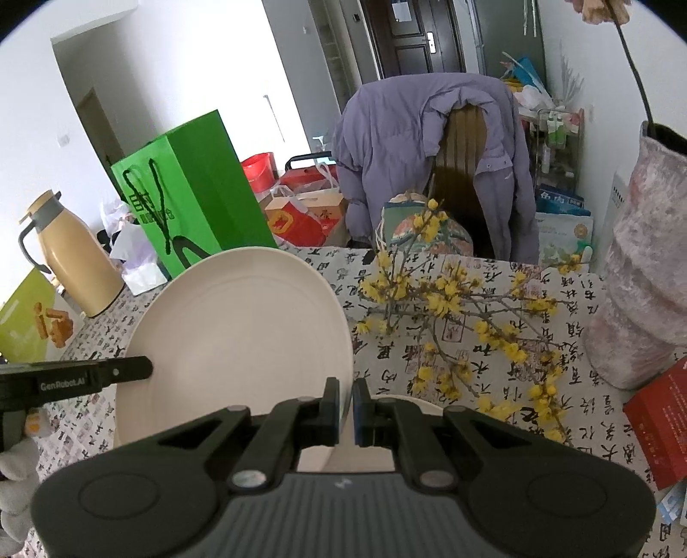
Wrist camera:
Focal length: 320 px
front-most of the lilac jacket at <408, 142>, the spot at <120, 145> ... lilac jacket at <408, 142>
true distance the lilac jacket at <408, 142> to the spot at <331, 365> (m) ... 0.872
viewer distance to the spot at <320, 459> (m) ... 0.153
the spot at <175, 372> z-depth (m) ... 0.222
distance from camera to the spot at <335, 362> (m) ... 0.178
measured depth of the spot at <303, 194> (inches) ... 51.7
